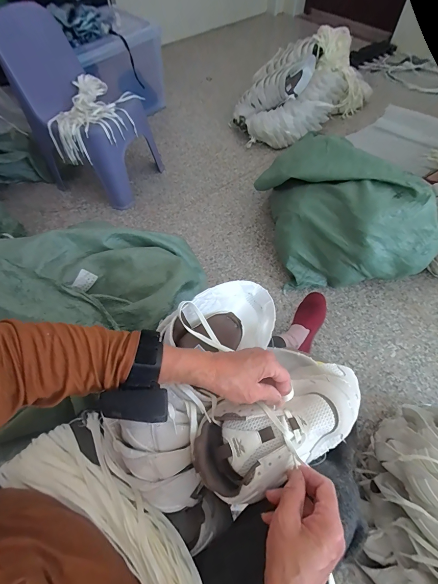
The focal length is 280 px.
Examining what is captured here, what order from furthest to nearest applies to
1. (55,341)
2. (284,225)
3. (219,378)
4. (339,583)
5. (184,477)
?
(284,225)
(339,583)
(184,477)
(219,378)
(55,341)

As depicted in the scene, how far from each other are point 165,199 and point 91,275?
713 mm

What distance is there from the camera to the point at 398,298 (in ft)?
3.21

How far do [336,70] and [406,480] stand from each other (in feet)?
5.42

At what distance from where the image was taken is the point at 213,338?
46.3cm

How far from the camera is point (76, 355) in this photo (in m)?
0.29

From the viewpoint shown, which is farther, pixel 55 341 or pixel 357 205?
pixel 357 205

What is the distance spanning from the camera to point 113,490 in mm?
389

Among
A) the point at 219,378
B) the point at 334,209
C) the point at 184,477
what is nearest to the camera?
the point at 219,378

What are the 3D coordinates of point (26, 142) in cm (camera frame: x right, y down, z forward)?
(-84.6, -65.9, 125.3)

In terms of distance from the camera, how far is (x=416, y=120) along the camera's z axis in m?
1.44

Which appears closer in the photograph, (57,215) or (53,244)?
(53,244)

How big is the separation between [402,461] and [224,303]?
0.41 meters

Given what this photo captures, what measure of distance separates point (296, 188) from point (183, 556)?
942mm

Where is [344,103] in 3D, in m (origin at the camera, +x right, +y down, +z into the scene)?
(0.642, -0.963, 1.458)

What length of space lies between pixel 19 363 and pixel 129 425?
18.1 centimetres

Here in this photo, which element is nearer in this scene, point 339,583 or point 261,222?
point 339,583

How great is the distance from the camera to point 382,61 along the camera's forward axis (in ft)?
5.69

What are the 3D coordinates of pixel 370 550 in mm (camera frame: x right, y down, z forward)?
(308, 524, 578)

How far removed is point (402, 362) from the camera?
87.1 centimetres

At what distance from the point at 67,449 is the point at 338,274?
0.85 m

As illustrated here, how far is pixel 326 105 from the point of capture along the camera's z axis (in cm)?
137.8

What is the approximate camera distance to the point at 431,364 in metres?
0.86
